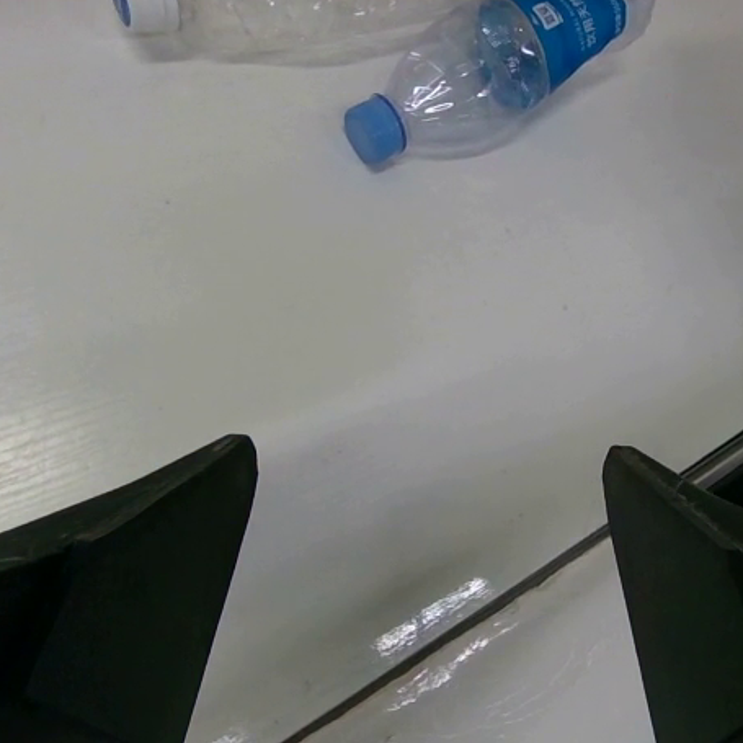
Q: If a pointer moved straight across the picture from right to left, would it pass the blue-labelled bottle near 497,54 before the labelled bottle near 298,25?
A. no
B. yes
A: B
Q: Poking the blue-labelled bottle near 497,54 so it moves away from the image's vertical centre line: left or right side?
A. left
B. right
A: A
